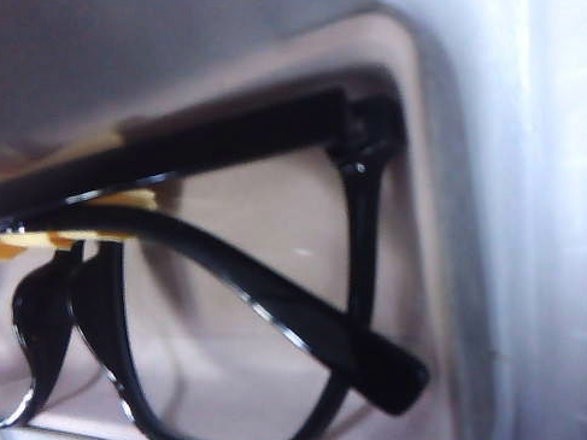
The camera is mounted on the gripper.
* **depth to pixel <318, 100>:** 3.1 inches
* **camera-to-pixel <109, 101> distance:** 4.9 inches
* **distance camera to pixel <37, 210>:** 4.0 inches
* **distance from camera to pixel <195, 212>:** 4.3 inches
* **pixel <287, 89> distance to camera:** 3.8 inches
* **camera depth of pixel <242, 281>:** 3.3 inches
